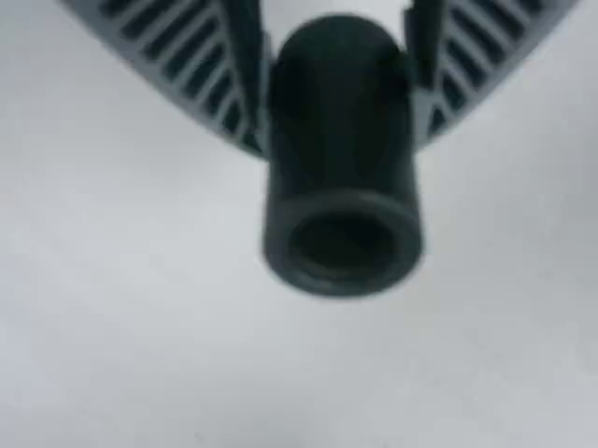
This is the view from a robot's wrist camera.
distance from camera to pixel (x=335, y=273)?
In this image, the depth of pixel (x=335, y=273) is roughly 6.8 centimeters.
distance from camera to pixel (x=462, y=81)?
In this image, the depth of pixel (x=462, y=81) is roughly 5.9 centimeters.
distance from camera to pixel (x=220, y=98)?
In this image, the depth of pixel (x=220, y=98) is roughly 6.5 centimeters.
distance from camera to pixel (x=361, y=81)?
In this image, the depth of pixel (x=361, y=81) is roughly 6.6 centimeters.
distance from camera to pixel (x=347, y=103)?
In this image, the depth of pixel (x=347, y=103) is roughly 6.3 centimeters.
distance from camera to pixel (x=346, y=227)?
In this image, the depth of pixel (x=346, y=227) is roughly 7.0 centimeters.
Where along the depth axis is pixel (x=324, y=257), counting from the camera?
Pixel (x=324, y=257) is at a depth of 6.8 centimeters.
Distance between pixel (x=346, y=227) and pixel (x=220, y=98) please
The Euclidean distance from pixel (x=346, y=227) to pixel (x=220, y=98) measures 2.8 centimeters.
